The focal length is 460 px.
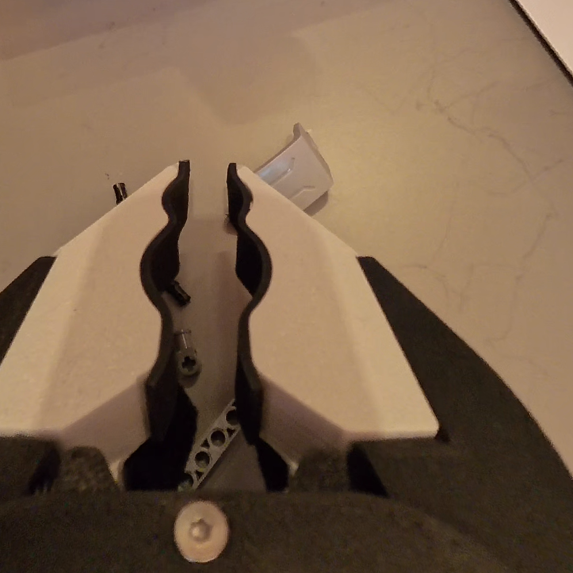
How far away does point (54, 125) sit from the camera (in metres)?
0.189

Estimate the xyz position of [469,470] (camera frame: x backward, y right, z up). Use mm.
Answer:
(-68, 22, -22)

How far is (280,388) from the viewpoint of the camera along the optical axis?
7.3 cm

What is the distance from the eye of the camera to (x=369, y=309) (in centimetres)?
8.8

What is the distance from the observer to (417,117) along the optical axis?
7.62 inches

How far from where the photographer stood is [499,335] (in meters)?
0.176

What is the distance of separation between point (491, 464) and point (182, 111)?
0.174 meters

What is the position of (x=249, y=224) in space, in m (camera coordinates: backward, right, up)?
(-0.103, -0.009, 0.015)

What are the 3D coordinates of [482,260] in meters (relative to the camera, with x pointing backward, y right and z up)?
(-0.182, 0.068, 0.012)

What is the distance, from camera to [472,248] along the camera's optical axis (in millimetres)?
183

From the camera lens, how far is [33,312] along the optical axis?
0.250 ft

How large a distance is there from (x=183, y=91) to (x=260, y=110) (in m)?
0.037

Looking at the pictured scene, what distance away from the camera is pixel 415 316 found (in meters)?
0.088

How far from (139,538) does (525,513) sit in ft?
0.149

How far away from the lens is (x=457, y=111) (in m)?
0.194
